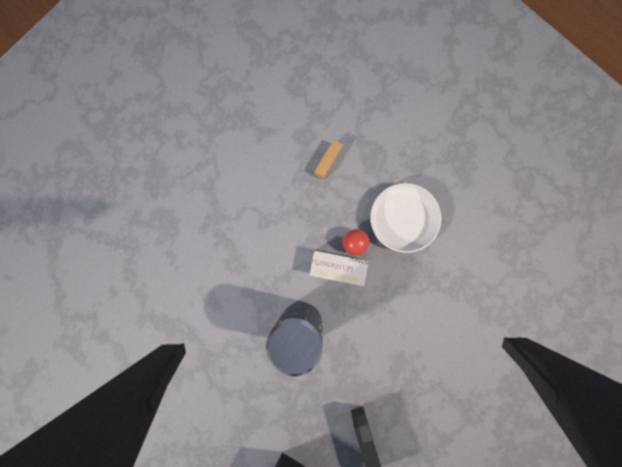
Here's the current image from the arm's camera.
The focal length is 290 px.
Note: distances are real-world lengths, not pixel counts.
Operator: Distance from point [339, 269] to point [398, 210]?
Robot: 13.4 centimetres
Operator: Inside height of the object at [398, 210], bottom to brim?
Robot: 1.9 centimetres
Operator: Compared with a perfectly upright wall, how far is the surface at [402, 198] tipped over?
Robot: 90 deg
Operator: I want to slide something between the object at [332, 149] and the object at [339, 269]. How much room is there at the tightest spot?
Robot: 11.5 centimetres
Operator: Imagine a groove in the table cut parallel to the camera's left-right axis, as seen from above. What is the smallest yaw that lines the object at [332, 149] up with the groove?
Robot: 59 deg
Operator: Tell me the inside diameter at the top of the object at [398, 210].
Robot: 10.1 centimetres
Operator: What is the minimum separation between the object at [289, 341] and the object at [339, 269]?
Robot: 4.4 centimetres
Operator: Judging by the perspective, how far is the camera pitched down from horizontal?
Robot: 85 deg
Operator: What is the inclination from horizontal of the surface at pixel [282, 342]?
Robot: 0 deg
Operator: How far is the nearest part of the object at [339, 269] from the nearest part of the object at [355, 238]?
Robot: 0.5 centimetres
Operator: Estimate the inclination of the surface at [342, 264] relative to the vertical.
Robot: 90 deg
